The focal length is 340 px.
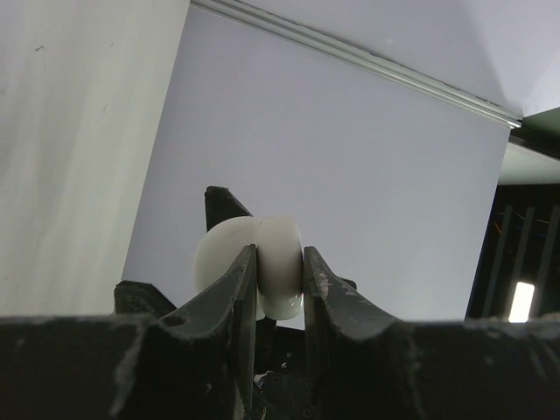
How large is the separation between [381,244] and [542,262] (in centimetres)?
171.7

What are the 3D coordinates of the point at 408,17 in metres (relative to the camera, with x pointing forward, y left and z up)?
(0.672, -0.244, 0.382)

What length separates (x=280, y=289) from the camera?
0.451 ft

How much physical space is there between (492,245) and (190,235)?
2211 mm

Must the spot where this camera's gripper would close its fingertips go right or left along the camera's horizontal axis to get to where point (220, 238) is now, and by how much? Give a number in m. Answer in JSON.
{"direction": "left", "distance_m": 0.029}

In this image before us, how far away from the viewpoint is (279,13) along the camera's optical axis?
760 mm

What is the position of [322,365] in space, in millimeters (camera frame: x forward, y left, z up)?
(89, -10, -41)

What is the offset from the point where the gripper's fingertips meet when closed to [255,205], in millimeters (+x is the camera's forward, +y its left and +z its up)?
(635, 67, 29)

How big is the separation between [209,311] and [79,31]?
23.4cm

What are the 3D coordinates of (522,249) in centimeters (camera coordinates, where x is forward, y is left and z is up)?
(211.2, -148.5, -25.3)

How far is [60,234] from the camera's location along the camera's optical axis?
280mm

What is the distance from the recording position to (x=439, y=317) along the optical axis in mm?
931

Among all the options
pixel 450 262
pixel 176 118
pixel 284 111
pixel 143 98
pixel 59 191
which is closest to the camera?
pixel 59 191

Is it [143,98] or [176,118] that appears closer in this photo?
[143,98]

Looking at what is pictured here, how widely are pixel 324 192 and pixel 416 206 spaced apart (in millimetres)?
265

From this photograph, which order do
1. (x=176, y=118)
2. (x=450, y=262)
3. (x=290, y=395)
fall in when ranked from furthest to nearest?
(x=450, y=262)
(x=176, y=118)
(x=290, y=395)

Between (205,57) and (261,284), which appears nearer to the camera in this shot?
(261,284)

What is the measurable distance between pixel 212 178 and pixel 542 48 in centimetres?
72.5

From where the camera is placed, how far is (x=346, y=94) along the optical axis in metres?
0.83

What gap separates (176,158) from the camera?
2.408 ft

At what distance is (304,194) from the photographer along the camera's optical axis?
0.81 m

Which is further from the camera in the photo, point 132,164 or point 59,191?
point 132,164

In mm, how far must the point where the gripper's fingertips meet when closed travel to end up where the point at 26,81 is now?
161

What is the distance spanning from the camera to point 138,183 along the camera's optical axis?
2.040 ft

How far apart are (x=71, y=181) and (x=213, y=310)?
255 mm

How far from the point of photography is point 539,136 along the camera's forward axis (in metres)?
1.37

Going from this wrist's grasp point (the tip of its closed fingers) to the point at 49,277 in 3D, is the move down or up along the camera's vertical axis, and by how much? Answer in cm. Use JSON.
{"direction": "down", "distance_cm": 3.7}
